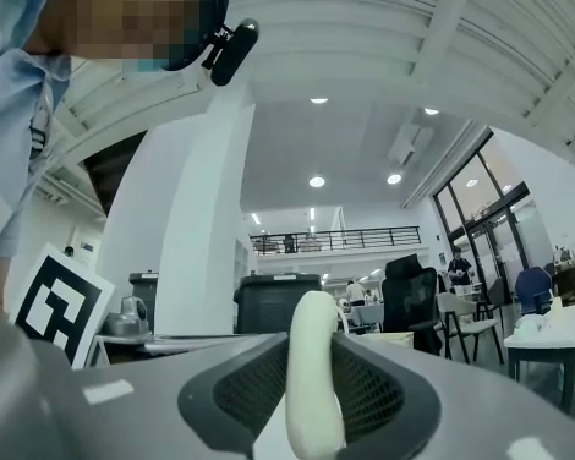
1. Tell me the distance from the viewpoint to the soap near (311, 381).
About 7.8cm.
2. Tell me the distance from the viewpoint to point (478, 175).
About 336.0cm.
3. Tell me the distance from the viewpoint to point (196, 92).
About 124.4cm.
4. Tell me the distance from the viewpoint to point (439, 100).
About 113.3cm.
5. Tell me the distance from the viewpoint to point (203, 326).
About 52.9cm.
